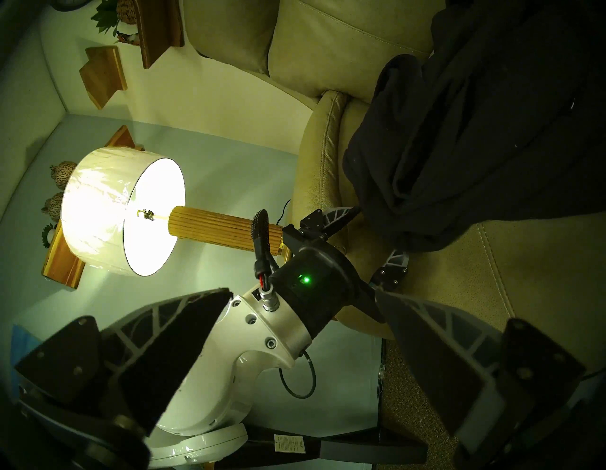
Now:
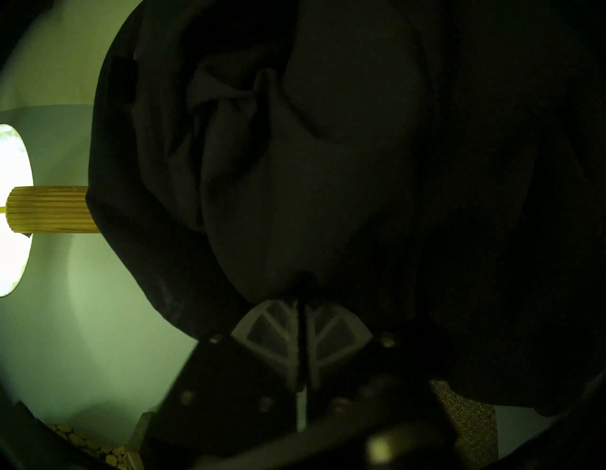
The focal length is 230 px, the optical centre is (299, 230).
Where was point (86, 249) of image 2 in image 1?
[216, 251]
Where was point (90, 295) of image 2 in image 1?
[212, 285]
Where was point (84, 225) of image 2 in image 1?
[228, 243]
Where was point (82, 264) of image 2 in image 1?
[211, 261]
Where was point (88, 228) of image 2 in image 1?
[230, 245]
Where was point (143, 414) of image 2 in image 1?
hidden
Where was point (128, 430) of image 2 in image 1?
hidden
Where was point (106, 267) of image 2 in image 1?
[228, 267]
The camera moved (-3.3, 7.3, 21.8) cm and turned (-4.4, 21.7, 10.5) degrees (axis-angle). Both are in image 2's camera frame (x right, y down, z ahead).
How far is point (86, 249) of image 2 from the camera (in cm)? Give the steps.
Same point in image 1: (216, 251)
Lens distortion: too large to triangulate
Depth ≈ 74.0 cm
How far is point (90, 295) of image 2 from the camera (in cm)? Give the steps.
Same point in image 1: (212, 285)
Lens distortion: too large to triangulate
Depth ≈ 69.0 cm
